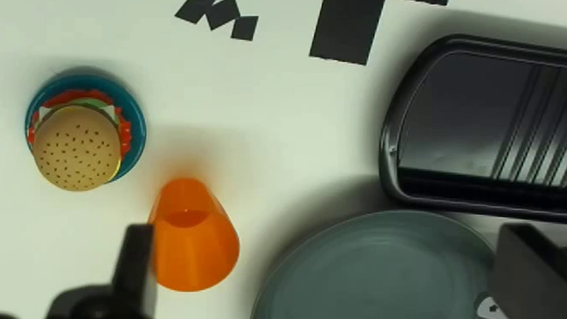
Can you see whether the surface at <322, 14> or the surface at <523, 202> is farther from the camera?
surface at <523, 202>

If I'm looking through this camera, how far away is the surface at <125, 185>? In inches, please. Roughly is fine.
22

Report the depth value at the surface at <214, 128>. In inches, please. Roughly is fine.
21

